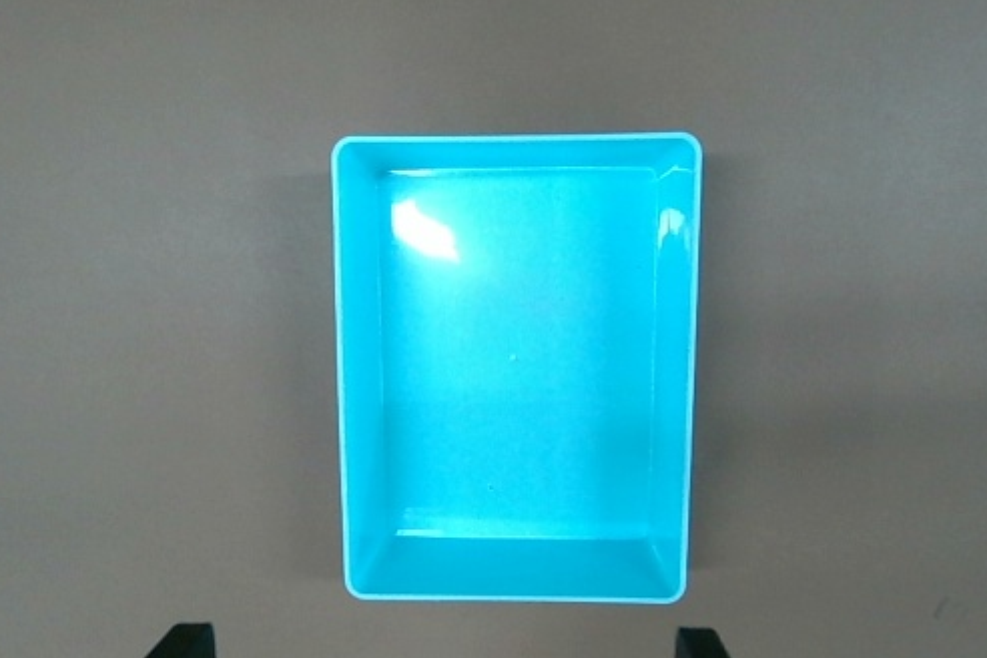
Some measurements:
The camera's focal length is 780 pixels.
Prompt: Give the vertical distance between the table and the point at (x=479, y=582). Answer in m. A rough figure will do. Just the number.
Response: 0.08

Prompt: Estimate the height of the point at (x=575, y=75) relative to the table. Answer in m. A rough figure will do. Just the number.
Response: 0.00

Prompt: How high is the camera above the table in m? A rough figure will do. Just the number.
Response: 0.62

